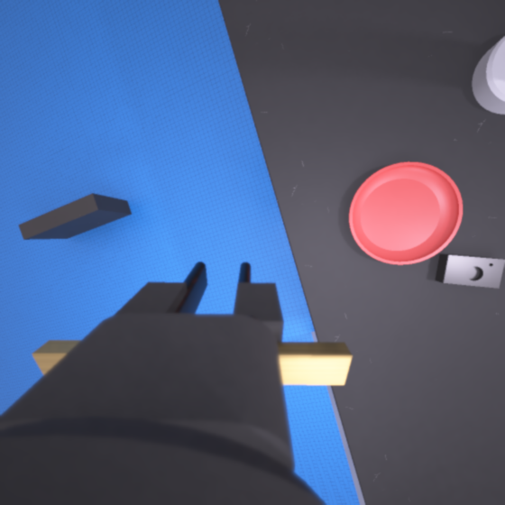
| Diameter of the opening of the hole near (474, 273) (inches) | 0.8 |
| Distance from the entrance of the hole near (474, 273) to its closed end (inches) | 0.2 |
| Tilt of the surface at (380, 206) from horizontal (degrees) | 0 |
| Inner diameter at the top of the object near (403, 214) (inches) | 5.1 |
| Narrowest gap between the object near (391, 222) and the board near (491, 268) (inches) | 0.4 |
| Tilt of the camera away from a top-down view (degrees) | 11 |
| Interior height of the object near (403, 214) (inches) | 0.4 |
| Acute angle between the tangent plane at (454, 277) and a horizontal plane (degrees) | 0 |
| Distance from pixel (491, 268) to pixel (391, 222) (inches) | 5.2 |
